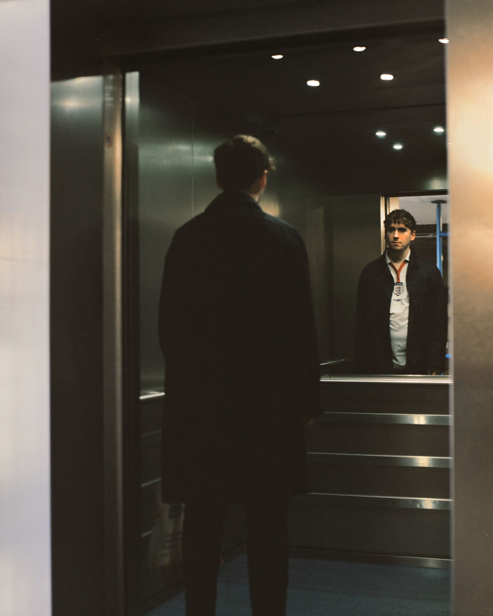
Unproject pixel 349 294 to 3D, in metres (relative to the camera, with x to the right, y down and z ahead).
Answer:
(0.44, -0.06, 2.85)

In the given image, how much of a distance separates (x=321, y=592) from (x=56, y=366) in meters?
1.46

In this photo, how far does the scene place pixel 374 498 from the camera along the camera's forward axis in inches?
113

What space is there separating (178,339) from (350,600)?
1.31m

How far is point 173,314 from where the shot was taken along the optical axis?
293 centimetres

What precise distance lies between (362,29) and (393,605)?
2321 millimetres

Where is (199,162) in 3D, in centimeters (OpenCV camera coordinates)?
(-21, -65, 298)

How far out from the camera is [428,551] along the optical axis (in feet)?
9.24

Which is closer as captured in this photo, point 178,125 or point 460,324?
point 460,324

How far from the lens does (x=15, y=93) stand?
2.95 m

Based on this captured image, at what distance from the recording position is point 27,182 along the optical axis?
2.90 m

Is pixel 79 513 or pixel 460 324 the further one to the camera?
pixel 79 513

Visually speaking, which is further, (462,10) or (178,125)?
(178,125)

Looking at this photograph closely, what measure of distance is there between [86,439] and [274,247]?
3.93ft

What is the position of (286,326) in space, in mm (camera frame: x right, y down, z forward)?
(163, 78, 2766)

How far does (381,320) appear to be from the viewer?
9.26 ft

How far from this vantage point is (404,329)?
279 cm

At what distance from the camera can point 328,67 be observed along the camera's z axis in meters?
2.86

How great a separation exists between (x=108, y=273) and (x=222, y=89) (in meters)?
0.97

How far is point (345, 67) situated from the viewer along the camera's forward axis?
2.84 metres

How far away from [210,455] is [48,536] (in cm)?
80
